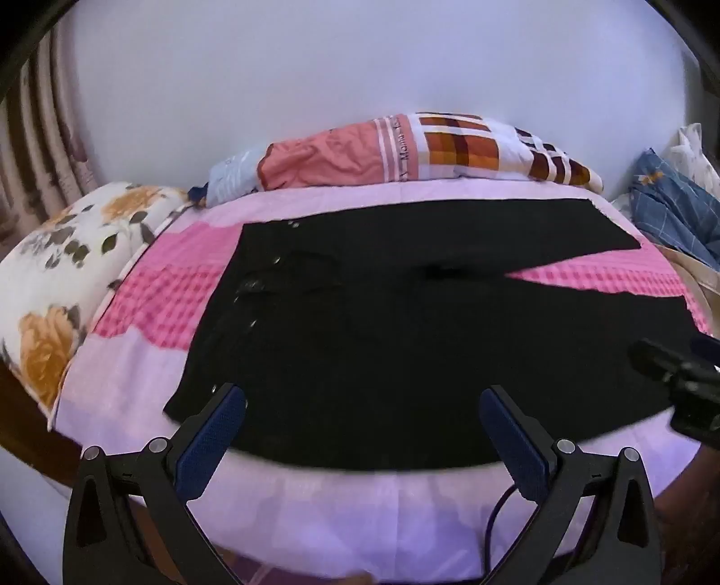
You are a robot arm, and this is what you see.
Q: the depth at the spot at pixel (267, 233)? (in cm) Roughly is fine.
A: 40 cm
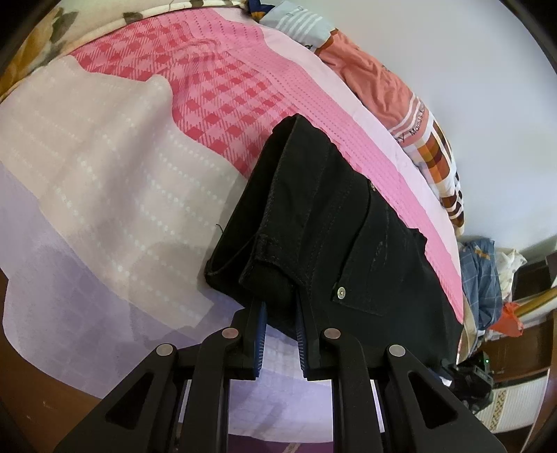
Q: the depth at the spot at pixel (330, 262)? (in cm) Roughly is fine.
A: 15 cm
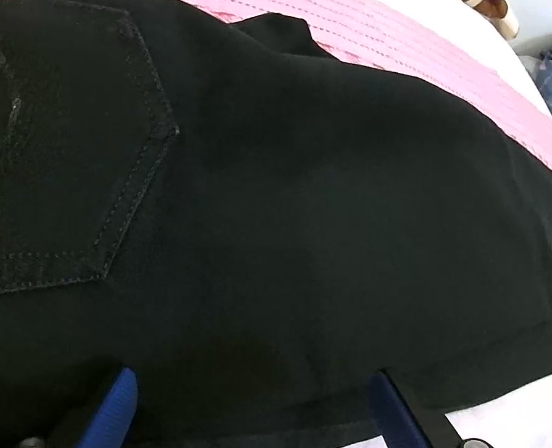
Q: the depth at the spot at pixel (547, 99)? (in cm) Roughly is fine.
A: 69 cm
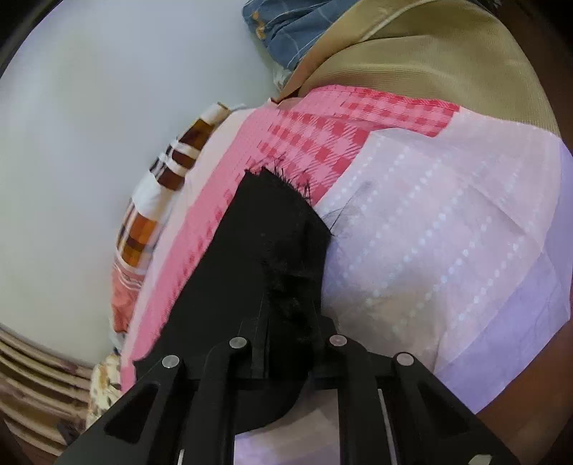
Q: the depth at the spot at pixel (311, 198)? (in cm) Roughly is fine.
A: 15 cm
